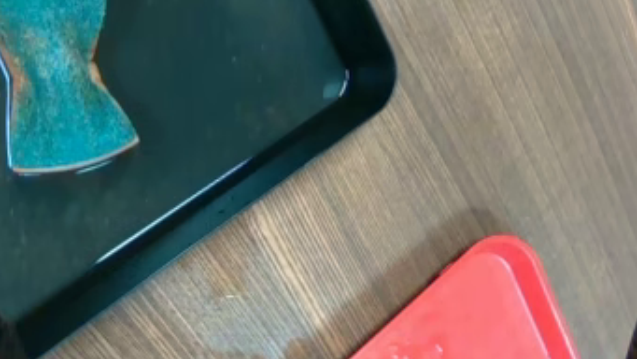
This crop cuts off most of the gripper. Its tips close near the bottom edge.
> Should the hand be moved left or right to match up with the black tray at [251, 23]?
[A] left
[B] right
A
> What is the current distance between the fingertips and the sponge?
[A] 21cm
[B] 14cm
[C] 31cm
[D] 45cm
A
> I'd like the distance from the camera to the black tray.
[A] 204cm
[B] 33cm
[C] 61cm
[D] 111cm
B
